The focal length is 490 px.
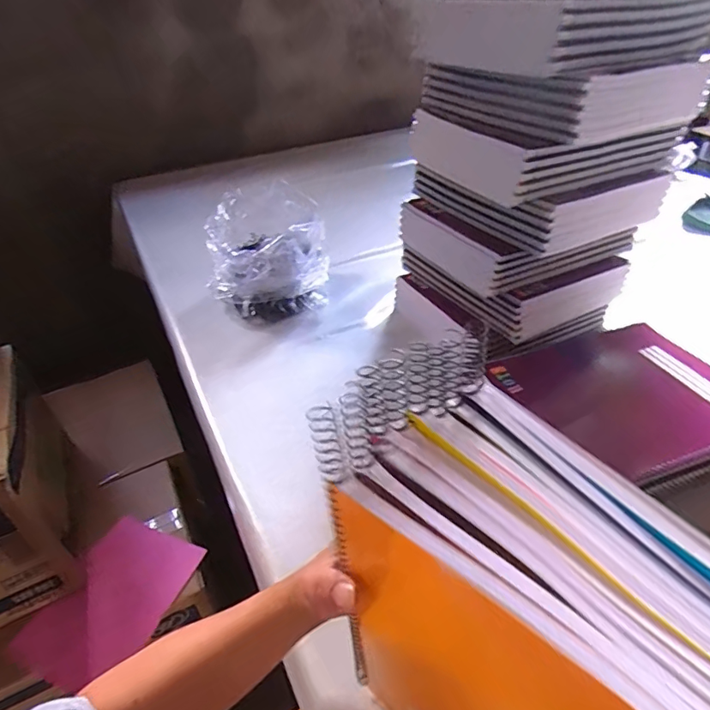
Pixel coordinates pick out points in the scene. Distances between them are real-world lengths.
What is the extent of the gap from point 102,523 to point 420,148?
1.058 meters

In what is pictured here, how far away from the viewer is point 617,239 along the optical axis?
0.637 m

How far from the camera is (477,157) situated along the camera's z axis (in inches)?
26.09

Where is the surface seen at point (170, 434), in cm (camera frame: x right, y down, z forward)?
(-45.5, 19.5, 121.4)

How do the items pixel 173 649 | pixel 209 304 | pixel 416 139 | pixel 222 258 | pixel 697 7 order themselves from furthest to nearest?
1. pixel 209 304
2. pixel 222 258
3. pixel 416 139
4. pixel 697 7
5. pixel 173 649

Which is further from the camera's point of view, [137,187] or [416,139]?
[137,187]

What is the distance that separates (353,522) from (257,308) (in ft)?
1.506

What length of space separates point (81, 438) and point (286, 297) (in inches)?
28.09

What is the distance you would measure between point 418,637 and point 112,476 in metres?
0.894

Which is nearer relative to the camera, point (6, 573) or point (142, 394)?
point (6, 573)

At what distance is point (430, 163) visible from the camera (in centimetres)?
67.1

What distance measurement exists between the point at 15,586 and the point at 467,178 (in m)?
0.942

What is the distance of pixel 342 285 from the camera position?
0.868 m

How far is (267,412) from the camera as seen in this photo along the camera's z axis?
2.336ft

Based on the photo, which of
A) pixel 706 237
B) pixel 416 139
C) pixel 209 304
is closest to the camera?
pixel 416 139

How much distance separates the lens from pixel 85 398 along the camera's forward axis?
1221mm

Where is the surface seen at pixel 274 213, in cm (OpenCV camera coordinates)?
(-13.6, -24.1, 83.7)

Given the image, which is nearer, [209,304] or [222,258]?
[222,258]

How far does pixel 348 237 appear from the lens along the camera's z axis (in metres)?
1.341

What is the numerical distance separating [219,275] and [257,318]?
0.086 metres

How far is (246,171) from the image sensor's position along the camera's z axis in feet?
4.590

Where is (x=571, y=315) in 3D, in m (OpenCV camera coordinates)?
(0.281, -0.051, 0.640)

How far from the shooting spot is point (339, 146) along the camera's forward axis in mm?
1479
